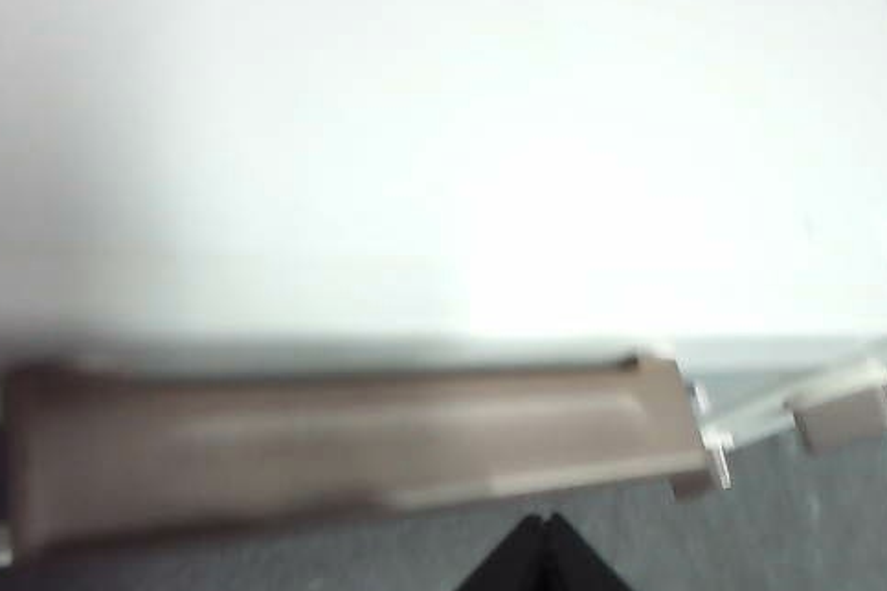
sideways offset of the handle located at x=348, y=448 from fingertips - Left: 1.3 inches.
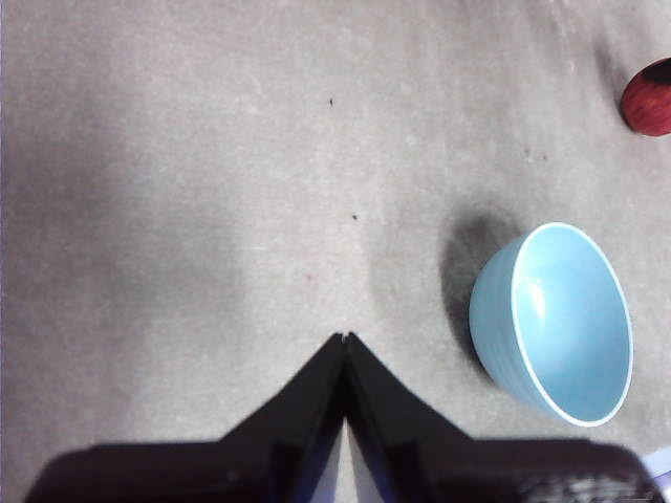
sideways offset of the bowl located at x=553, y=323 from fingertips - Right: 5.9 inches.
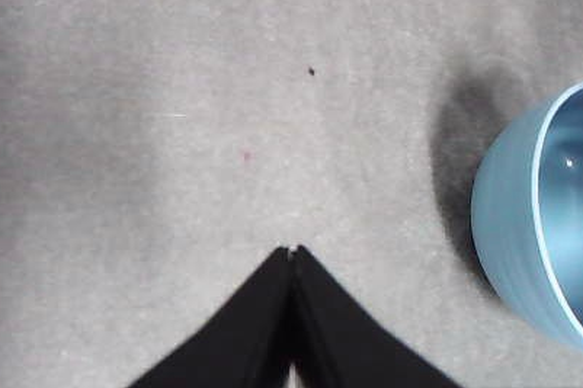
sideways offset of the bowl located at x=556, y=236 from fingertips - Right: 5.2 inches.
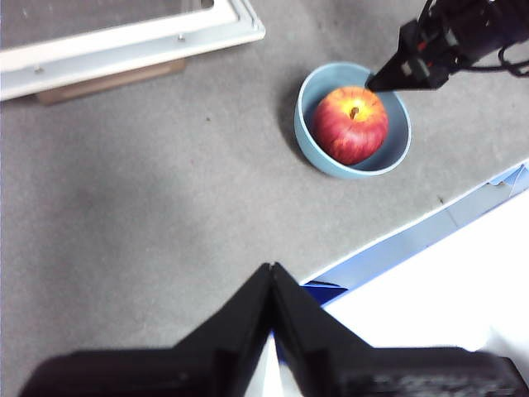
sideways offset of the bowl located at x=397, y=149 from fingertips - Right: 4.8 inches.
